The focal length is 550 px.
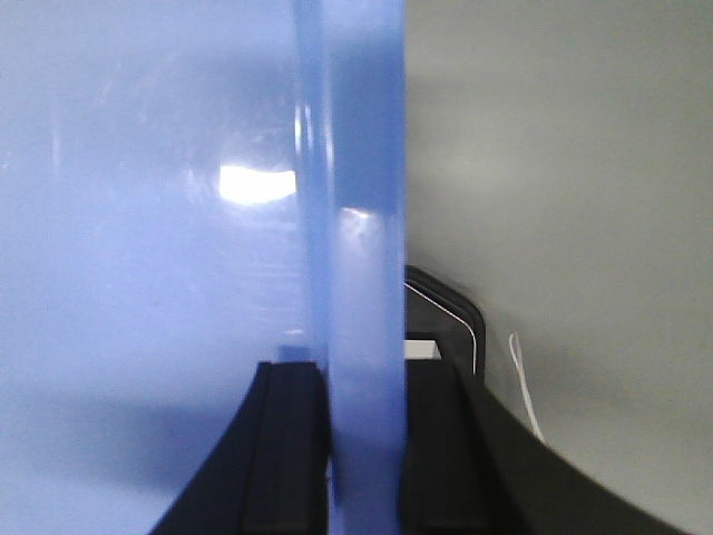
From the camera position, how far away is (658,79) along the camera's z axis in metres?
1.040

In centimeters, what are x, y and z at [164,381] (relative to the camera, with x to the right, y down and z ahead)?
(-5.0, 3.5, 14.7)

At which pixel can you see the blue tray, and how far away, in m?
[144, 223], 0.139 m

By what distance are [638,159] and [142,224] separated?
108.9 cm

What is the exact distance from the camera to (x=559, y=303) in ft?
3.070

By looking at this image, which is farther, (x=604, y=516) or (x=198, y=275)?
(x=198, y=275)

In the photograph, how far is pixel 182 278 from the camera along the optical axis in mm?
142

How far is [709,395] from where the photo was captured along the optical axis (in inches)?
38.39

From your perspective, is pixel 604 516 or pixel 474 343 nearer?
pixel 604 516

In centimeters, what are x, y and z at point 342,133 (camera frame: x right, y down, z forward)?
(-0.2, -2.1, 9.9)

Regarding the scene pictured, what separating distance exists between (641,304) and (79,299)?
3.182ft

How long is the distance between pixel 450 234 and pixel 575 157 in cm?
24.7

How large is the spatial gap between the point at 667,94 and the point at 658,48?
0.086 metres

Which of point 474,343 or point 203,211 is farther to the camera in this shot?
point 474,343

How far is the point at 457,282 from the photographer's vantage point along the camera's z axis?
1.187m

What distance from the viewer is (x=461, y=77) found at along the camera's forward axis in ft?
3.428

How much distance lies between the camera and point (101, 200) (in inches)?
5.47

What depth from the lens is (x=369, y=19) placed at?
9.6 cm
